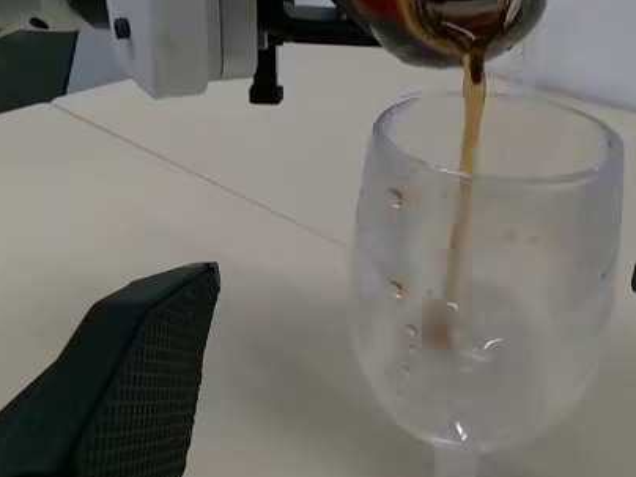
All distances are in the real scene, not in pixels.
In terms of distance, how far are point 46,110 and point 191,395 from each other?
66.3 cm

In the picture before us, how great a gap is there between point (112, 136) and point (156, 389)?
1.875 ft

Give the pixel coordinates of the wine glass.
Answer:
(474, 303)

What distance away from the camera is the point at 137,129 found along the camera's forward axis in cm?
61.5

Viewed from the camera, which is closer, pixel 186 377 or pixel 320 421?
pixel 186 377

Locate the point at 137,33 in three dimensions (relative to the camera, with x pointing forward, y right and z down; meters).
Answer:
(0.162, -0.046, -0.053)

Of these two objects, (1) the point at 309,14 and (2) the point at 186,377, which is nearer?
(2) the point at 186,377

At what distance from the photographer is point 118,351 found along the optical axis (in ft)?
0.225

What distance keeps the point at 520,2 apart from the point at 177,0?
83 mm

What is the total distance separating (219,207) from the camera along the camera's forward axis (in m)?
0.482

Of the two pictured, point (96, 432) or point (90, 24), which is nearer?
point (96, 432)

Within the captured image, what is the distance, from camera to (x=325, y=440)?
279 mm

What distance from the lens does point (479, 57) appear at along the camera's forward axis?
0.138 meters

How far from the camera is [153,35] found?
0.518ft

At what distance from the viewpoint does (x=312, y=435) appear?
0.281 m

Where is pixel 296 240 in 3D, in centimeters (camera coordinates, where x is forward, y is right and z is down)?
(43.7, -1.4, 0.1)

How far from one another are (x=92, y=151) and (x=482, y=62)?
1.658 feet

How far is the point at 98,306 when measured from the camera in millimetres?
79
